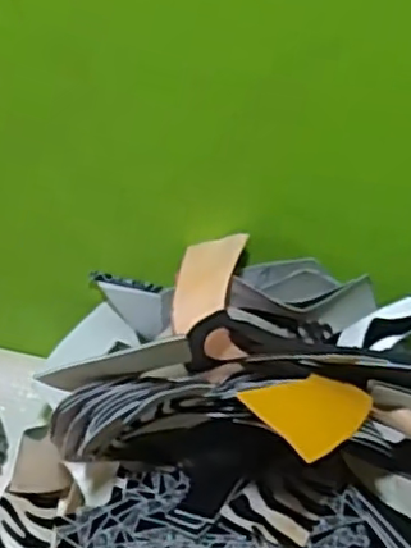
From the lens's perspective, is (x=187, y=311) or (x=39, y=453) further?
(x=39, y=453)

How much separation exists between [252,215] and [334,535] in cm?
21.6

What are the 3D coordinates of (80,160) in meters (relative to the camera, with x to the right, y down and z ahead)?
(-0.087, -0.078, 0.560)

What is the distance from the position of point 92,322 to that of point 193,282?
117 millimetres

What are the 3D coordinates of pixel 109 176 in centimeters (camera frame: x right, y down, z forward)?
(-6.7, -6.8, 56.2)

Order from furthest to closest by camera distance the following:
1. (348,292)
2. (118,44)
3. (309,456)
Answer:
(348,292), (118,44), (309,456)

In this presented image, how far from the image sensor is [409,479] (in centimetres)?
54.2

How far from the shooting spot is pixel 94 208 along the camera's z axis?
0.582 meters

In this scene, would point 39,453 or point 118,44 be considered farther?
point 39,453

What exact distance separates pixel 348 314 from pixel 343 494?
0.129 m

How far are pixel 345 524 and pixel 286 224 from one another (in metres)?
0.200

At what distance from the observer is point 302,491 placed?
501mm

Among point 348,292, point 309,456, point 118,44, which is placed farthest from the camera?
point 348,292

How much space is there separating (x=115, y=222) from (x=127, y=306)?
73 millimetres

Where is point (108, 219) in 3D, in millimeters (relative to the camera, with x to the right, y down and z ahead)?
(-71, -39, 586)

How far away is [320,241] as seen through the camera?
55.9cm

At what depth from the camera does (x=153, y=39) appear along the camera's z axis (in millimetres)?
486

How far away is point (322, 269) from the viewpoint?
559mm

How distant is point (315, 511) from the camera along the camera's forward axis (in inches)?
19.08

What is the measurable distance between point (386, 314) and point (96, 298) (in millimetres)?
222

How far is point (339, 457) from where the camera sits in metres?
0.540

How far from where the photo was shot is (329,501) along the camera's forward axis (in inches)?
19.42
